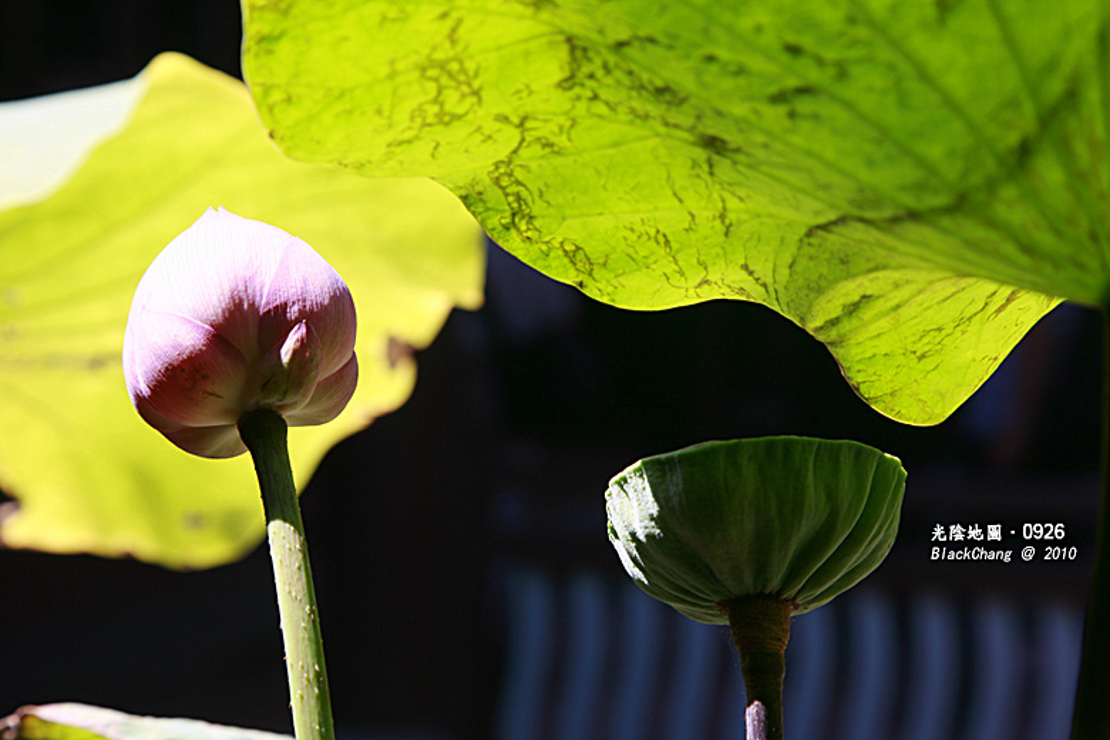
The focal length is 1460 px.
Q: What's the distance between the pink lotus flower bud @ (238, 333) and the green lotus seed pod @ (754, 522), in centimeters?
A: 17.8 cm
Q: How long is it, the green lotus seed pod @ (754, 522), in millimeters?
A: 98 mm
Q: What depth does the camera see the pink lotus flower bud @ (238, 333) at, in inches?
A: 18.0 in
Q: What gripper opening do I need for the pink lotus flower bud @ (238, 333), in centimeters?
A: 7.5 cm
